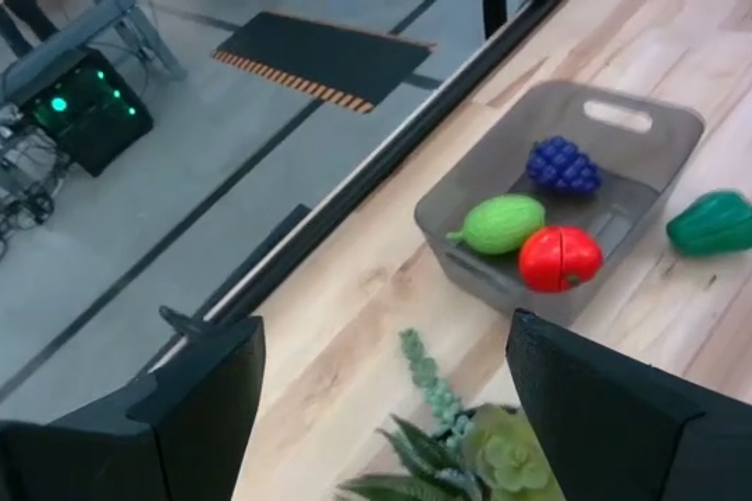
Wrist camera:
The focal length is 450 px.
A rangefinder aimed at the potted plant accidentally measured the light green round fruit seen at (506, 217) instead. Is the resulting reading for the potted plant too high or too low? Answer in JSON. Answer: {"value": "too high"}
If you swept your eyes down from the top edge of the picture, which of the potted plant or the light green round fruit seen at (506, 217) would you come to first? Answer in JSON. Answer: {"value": "the light green round fruit"}
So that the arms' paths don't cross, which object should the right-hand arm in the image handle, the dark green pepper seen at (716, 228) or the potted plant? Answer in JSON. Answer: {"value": "the dark green pepper"}
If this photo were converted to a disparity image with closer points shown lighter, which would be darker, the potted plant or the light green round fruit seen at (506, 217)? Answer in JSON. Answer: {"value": "the light green round fruit"}
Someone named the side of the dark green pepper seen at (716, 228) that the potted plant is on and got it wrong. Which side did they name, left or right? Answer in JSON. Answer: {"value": "right"}
